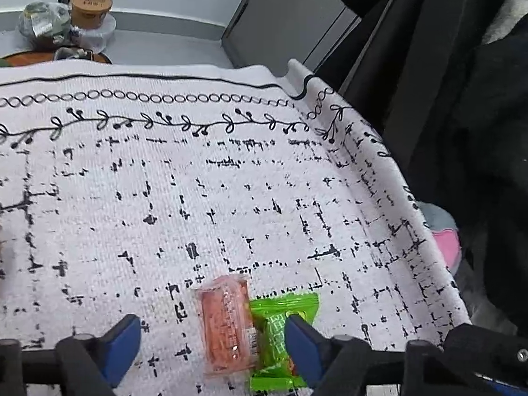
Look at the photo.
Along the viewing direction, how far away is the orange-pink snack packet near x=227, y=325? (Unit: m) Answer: around 0.192m
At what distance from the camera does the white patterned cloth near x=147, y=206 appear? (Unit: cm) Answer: around 22.1cm
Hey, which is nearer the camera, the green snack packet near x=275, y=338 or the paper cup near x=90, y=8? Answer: the green snack packet
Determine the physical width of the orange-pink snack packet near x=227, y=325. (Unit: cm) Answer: around 2.9cm
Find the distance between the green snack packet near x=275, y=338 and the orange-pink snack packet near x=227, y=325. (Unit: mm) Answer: around 28mm
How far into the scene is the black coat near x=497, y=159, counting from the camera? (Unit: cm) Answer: around 22.0cm
